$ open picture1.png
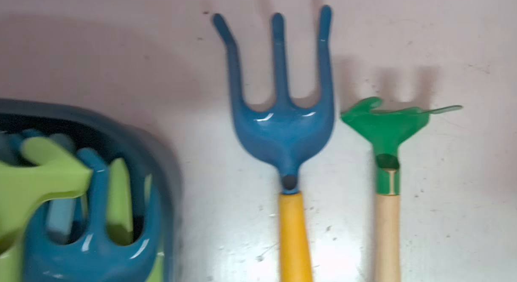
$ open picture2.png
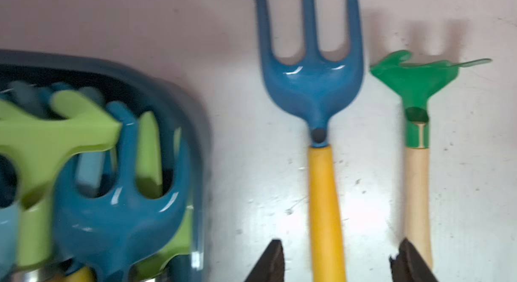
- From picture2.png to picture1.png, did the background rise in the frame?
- No
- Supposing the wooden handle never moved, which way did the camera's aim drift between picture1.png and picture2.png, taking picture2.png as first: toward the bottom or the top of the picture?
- The top
